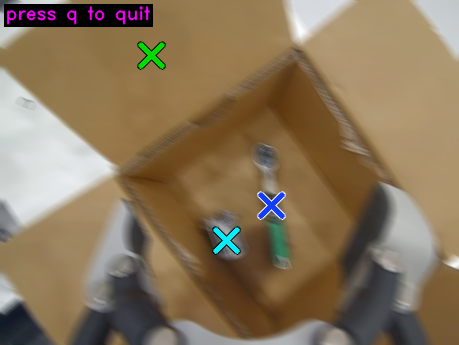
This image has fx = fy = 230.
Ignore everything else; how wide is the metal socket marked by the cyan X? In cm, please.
4.4 cm
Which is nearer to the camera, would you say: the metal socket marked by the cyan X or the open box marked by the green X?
the open box
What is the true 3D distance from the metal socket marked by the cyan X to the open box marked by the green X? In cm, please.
25.3 cm
